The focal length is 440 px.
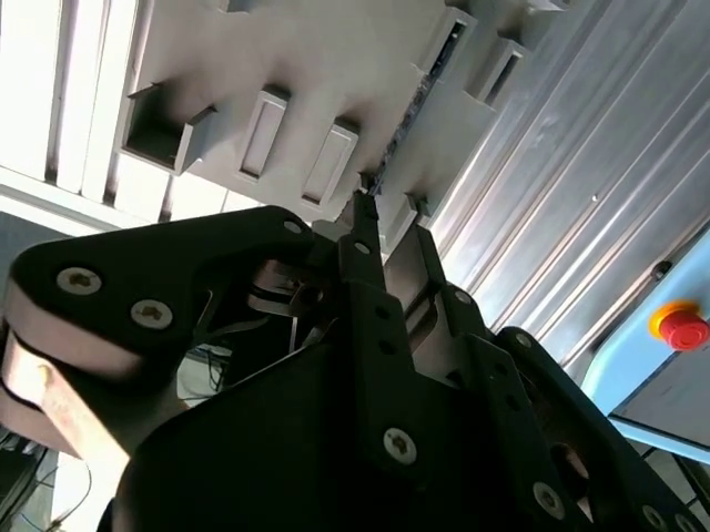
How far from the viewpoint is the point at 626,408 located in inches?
14.85

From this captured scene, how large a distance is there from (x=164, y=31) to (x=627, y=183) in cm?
31.6

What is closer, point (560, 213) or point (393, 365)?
point (393, 365)

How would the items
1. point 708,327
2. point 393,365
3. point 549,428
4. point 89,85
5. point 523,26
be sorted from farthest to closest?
point 708,327
point 89,85
point 523,26
point 549,428
point 393,365

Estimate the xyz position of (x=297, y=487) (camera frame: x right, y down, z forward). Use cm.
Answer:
(-0.8, 3.1, 6.1)

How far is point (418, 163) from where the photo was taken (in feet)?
0.962

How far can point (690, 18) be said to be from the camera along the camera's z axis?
253 millimetres

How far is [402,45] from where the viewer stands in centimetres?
25.6

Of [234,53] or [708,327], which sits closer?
[234,53]

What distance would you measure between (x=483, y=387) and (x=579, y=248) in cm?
28.6

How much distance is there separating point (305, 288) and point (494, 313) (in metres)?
0.281

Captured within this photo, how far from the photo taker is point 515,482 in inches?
2.74

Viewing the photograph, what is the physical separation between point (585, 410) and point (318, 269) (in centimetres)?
7.3

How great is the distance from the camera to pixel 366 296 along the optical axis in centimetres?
9.7

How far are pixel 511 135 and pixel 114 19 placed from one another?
253mm

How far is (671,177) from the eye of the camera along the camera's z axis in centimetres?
30.3

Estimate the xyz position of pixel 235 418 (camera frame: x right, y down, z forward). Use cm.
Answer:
(-1.8, 2.4, 6.6)

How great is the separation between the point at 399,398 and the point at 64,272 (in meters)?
0.060

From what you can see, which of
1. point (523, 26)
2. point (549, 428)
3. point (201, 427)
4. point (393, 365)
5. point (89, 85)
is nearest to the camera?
point (201, 427)

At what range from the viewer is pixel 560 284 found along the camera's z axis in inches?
13.76

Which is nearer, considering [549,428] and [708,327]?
[549,428]

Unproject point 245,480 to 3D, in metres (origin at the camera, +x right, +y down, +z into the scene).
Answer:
(-0.015, 0.029, 0.059)

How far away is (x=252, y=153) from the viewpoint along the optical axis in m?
0.280
